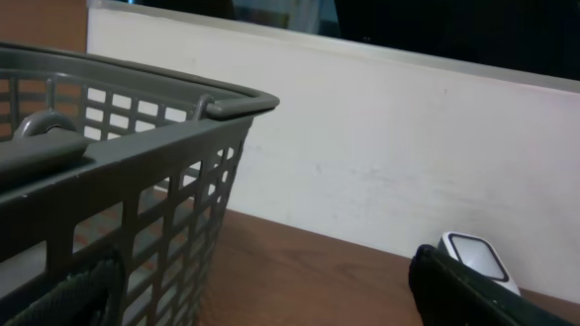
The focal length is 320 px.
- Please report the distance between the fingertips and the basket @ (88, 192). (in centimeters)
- 5.3 centimeters
